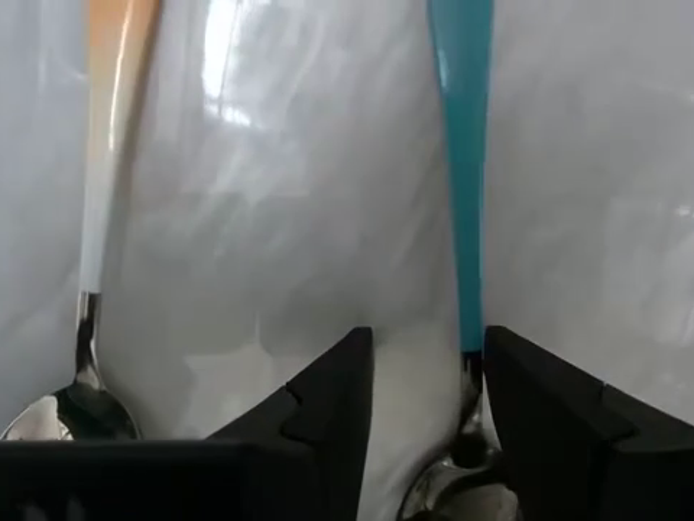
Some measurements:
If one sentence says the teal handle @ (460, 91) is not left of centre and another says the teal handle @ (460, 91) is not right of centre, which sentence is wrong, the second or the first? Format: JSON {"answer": "the second"}
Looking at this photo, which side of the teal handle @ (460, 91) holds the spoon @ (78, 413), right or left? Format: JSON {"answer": "left"}
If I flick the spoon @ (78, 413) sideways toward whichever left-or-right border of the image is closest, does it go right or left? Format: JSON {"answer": "left"}
